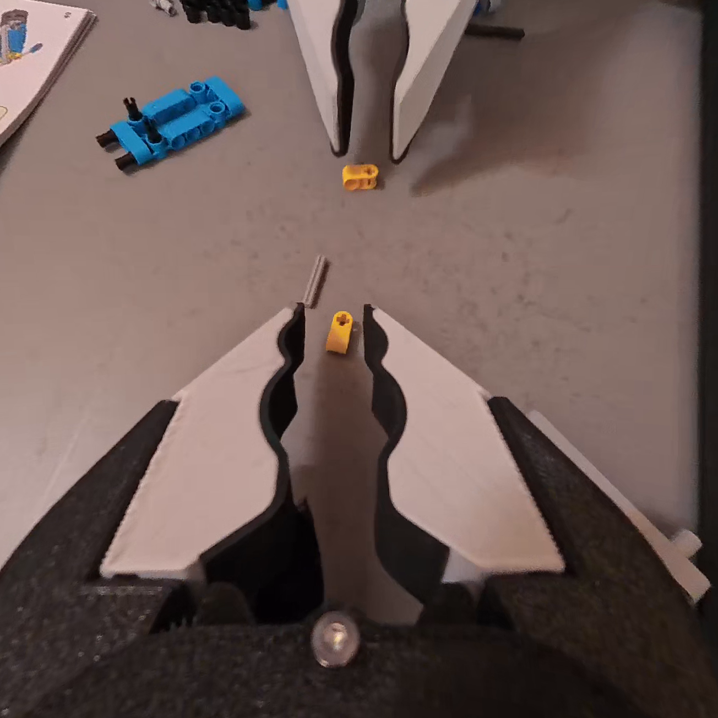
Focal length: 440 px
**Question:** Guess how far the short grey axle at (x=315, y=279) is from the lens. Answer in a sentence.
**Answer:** Measured from the camera, the short grey axle at (x=315, y=279) is 0.178 m away.

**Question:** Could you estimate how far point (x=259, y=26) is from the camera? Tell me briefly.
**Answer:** Point (x=259, y=26) lies at roughly 0.231 m from the camera.

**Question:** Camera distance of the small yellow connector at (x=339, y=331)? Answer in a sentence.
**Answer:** Measured from the camera, the small yellow connector at (x=339, y=331) is 0.167 m away.

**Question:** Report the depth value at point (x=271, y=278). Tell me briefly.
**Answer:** In camera coordinates, point (x=271, y=278) has a depth of 0.180 m.

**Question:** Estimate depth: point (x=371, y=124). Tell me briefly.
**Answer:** In camera coordinates, point (x=371, y=124) has a depth of 0.215 m.

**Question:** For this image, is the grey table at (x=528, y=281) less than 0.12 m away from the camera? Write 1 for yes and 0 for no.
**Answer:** 0

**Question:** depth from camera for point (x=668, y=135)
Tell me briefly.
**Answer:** The camera's distance to point (x=668, y=135) comes out to 0.231 m.

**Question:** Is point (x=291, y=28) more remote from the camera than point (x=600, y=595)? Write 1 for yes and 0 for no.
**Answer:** 1

